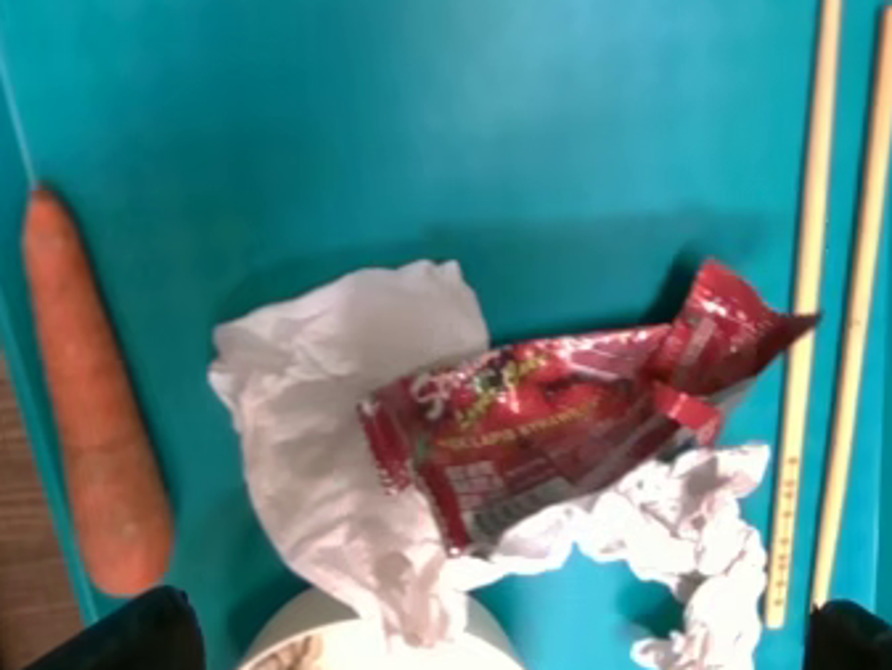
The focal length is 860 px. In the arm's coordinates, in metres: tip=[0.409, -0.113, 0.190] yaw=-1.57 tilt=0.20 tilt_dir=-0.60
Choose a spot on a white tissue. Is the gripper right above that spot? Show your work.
White tissue: pixel (382, 324)
Going straight down, the gripper lands at: (436, 274)
Offset right in the image ≈ -0.017 m
Offset up in the image ≈ -0.015 m
Image right, in the arm's axes = (cos(yaw), sin(yaw)) = (cos(-1.57), sin(-1.57)) = (0.001, -1.000)
Image up, in the arm's axes = (-sin(yaw), cos(yaw)) = (1.000, 0.001)
Move = offset right × image right + offset up × image up = -0.017 × (0.001, -1.000) + (-0.015) × (1.000, 0.001) = (-0.015, 0.017) m
New position = tip + move = (0.409, -0.113) + (-0.015, 0.017) = (0.394, -0.096) m
Distance to move = √((-0.015)² + 0.017²) = 0.023 m
Lined up (within 0.02 m)? 0.023 ≥ 0.02, so no
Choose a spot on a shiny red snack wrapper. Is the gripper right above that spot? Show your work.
Shiny red snack wrapper: pixel (512, 430)
Going straight down, the gripper lands at: (436, 274)
Offset right in the image ≈ 0.022 m
Offset up in the image ≈ -0.043 m
Image right, in the arm's axes = (cos(yaw), sin(yaw)) = (cos(-1.57), sin(-1.57)) = (0.001, -1.000)
Image up, in the arm's axes = (-sin(yaw), cos(yaw)) = (1.000, 0.001)
Move = offset right × image right + offset up × image up = 0.022 × (0.001, -1.000) + (-0.043) × (1.000, 0.001) = (-0.043, -0.022) m
New position = tip + move = (0.409, -0.113) + (-0.043, -0.022) = (0.366, -0.135) m
Distance to move = √((-0.043)² + (-0.022)²) = 0.048 m
Lined up (within 0.02 m)? 0.048 ≥ 0.02, so no
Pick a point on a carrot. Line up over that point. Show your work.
Carrot: pixel (117, 499)
Going straight down, the gripper lands at: (436, 274)
Offset right in the image ≈ -0.098 m
Offset up in the image ≈ -0.066 m
Image right, in the arm's axes = (cos(yaw), sin(yaw)) = (cos(-1.57), sin(-1.57)) = (0.001, -1.000)
Image up, in the arm's axes = (-sin(yaw), cos(yaw)) = (1.000, 0.001)
Move = offset right × image right + offset up × image up = -0.098 × (0.001, -1.000) + (-0.066) × (1.000, 0.001) = (-0.066, 0.098) m
New position = tip + move = (0.409, -0.113) + (-0.066, 0.098) = (0.343, -0.015) m
Distance to move = √((-0.066)² + 0.098²) = 0.118 m
Already lined up (within 0.02 m)? 0.118 ≥ 0.02, so no
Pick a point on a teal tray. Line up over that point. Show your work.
Teal tray: pixel (334, 62)
Going straight down, the gripper lands at: (436, 274)
Offset right in the image ≈ -0.029 m
Offset up in the image ≈ 0.062 m
Image right, in the arm's axes = (cos(yaw), sin(yaw)) = (cos(-1.57), sin(-1.57)) = (0.001, -1.000)
Image up, in the arm's axes = (-sin(yaw), cos(yaw)) = (1.000, 0.001)
Move = offset right × image right + offset up × image up = -0.029 × (0.001, -1.000) + 0.062 × (1.000, 0.001) = (0.062, 0.029) m
New position = tip + move = (0.409, -0.113) + (0.062, 0.029) = (0.471, -0.084) m
Distance to move = √(0.062² + 0.029²) = 0.068 m
Already lined up (within 0.02 m)? 0.068 ≥ 0.02, so no
